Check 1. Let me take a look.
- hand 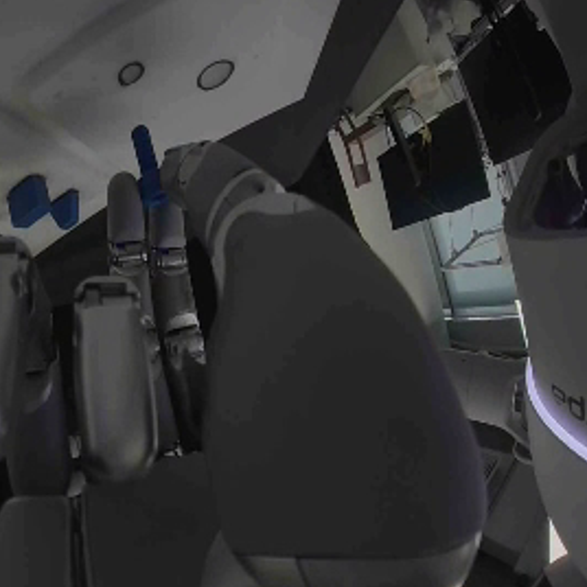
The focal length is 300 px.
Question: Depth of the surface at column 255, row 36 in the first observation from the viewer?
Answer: 0.126 meters

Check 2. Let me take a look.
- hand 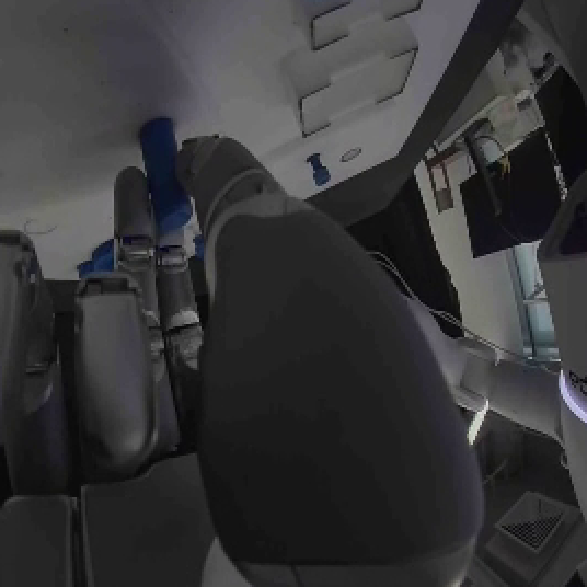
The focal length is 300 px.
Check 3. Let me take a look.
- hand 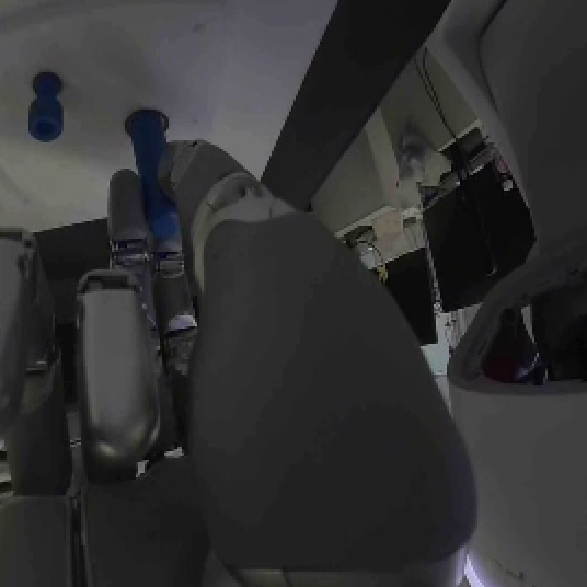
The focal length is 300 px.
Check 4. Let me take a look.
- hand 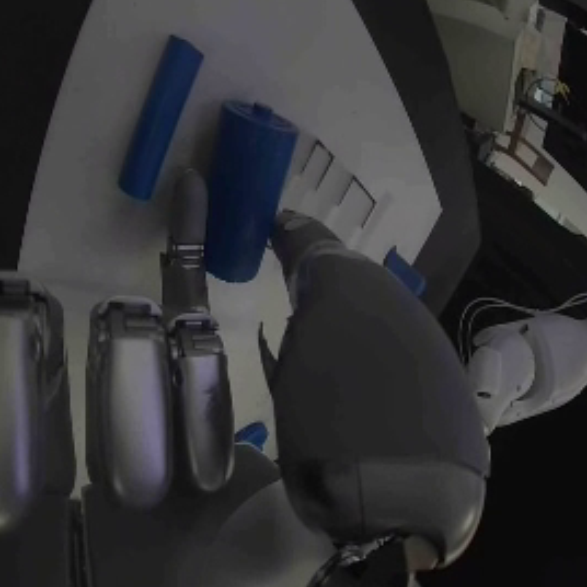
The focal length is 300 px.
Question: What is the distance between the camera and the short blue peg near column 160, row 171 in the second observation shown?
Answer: 0.108 meters

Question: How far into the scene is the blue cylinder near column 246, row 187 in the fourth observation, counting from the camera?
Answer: 0.113 meters

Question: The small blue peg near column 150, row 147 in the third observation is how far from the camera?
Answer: 0.117 meters

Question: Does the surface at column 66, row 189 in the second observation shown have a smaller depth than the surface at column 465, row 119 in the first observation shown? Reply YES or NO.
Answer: YES

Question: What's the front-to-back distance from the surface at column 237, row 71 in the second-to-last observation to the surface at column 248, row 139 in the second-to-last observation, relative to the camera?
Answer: 0.055 meters

